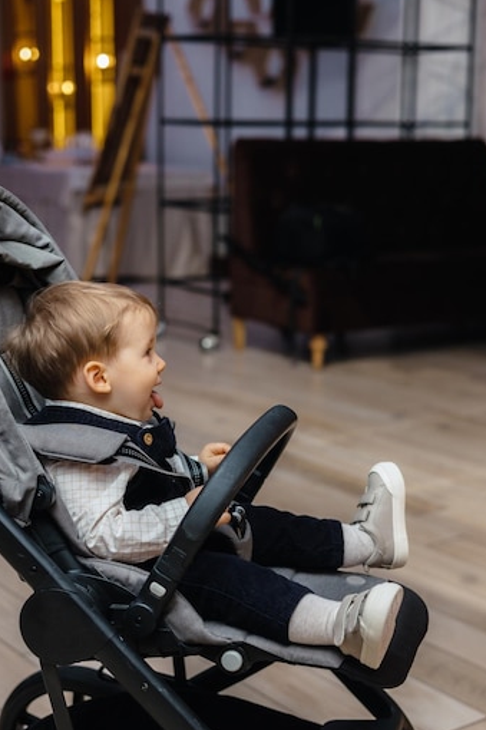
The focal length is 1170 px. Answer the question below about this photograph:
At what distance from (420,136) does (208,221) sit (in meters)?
1.48

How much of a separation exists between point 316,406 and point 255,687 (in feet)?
6.85

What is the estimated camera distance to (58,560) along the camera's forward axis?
134 centimetres

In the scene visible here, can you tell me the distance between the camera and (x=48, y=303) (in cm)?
147

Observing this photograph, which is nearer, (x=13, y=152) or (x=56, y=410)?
(x=56, y=410)

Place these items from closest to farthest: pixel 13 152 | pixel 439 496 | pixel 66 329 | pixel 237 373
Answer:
pixel 66 329 < pixel 439 496 < pixel 237 373 < pixel 13 152

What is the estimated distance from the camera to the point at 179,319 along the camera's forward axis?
5.88 meters

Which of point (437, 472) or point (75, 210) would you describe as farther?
point (75, 210)

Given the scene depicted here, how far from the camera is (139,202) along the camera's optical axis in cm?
685

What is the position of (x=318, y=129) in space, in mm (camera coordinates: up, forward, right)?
(1462, 7329, 473)

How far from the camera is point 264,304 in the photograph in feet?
16.3

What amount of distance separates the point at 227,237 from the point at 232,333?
55 centimetres

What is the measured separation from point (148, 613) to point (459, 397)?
315cm

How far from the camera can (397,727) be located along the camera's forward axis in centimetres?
141

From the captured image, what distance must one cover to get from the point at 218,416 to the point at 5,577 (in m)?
1.45

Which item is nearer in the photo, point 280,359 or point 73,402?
point 73,402

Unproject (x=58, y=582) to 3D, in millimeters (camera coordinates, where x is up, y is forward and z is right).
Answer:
(-231, 1244, -196)

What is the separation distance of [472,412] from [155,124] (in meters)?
5.99

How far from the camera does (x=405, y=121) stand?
6.18 metres

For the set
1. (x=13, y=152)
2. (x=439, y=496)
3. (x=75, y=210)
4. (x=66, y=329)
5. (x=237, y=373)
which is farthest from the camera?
(x=13, y=152)

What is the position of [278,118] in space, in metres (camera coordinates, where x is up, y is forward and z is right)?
(1.66, 7.92, 0.24)

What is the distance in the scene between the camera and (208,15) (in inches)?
324

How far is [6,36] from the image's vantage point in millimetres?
10552
